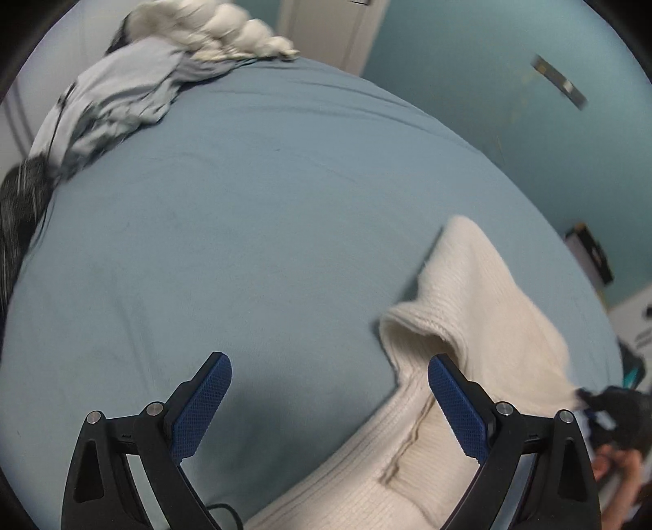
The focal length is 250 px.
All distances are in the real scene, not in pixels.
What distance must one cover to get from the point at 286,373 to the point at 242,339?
0.173 ft

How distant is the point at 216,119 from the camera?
34.9 centimetres

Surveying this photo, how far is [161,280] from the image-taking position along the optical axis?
0.745 feet

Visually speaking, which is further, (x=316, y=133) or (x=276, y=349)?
(x=316, y=133)

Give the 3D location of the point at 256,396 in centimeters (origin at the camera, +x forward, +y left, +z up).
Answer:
(20.6, 6.7, -10.7)

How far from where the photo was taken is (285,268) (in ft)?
0.88

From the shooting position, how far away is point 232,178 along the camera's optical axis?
11.77 inches

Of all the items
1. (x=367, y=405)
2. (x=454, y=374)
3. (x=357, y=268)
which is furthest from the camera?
(x=357, y=268)

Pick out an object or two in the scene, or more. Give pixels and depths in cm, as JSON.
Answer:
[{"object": "bed", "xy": [253, 228], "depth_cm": 27.7}, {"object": "cream knitted sweater", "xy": [481, 310], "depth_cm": 29.4}]

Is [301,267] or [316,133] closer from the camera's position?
[301,267]

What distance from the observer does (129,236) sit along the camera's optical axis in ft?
0.76

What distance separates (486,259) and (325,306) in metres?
0.26

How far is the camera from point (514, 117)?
818mm

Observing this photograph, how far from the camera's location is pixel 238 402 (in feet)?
0.66

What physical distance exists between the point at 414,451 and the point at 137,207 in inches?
17.32

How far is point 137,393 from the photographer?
172 mm

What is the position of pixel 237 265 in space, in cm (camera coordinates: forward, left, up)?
(25.8, 9.8, 1.6)

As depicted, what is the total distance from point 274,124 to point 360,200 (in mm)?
215
